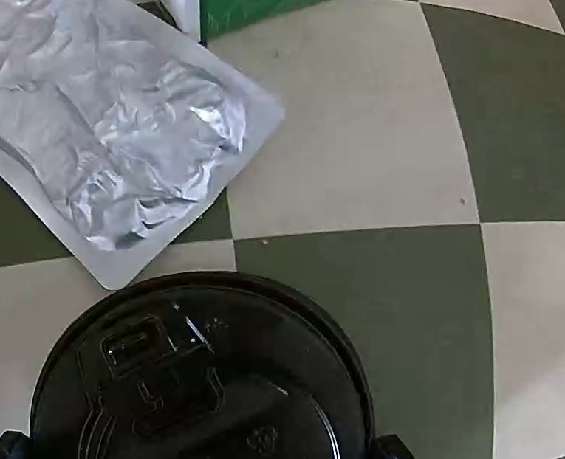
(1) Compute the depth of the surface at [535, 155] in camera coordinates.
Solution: Approx. 13.9 centimeters
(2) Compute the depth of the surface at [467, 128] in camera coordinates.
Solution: Approx. 13.5 centimeters
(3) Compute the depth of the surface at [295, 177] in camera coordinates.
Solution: Approx. 12.2 centimeters
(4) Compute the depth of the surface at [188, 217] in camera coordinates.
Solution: Approx. 11.1 centimeters
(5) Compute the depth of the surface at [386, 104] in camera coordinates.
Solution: Approx. 13.1 centimeters
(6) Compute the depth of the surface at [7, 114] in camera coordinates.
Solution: Approx. 10.8 centimeters
